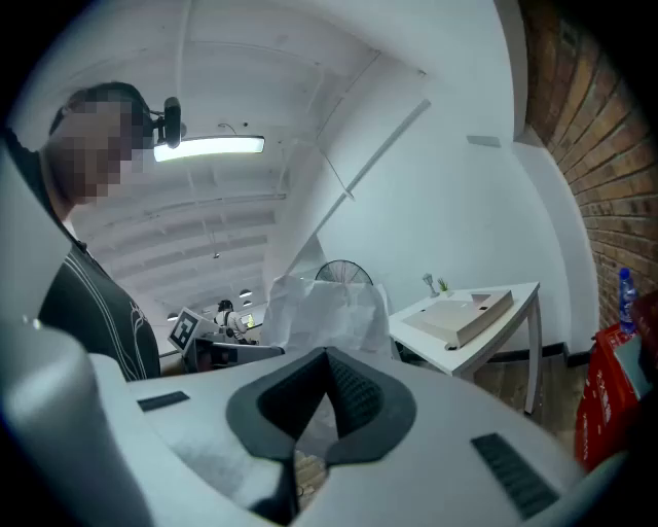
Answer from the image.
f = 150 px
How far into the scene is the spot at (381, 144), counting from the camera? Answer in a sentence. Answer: In camera coordinates, the spot at (381, 144) has a depth of 3.9 ft.
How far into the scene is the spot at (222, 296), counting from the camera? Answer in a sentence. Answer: In camera coordinates, the spot at (222, 296) has a depth of 17.8 ft.
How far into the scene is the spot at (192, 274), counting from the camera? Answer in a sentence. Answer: In camera coordinates, the spot at (192, 274) has a depth of 13.1 ft.
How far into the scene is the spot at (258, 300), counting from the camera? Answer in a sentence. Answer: In camera coordinates, the spot at (258, 300) has a depth of 18.3 ft.
